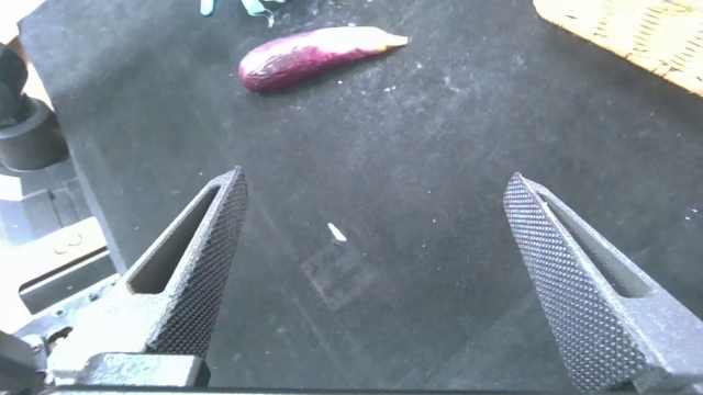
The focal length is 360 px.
(1) Of the spot at pixel (317, 300) and the eggplant at (313, 55), which sits deeper in the scene?
Solution: the eggplant at (313, 55)
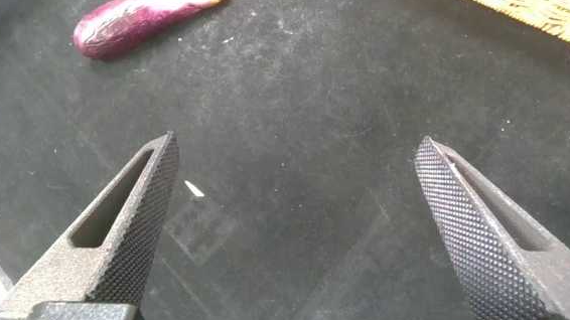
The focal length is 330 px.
(2) Of the eggplant at (149, 18) and the spot at pixel (539, 202), which sits deeper in the scene?
Solution: the eggplant at (149, 18)
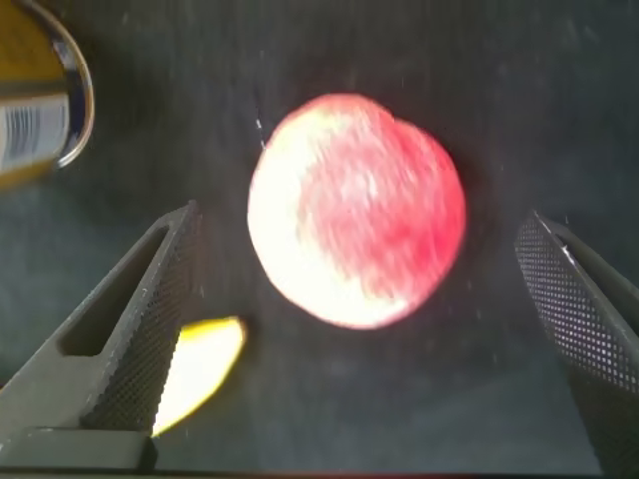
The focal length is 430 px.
(3) Of the spot at pixel (408, 35) and the spot at pixel (139, 300), which sits deeper in the scene?
Solution: the spot at pixel (408, 35)
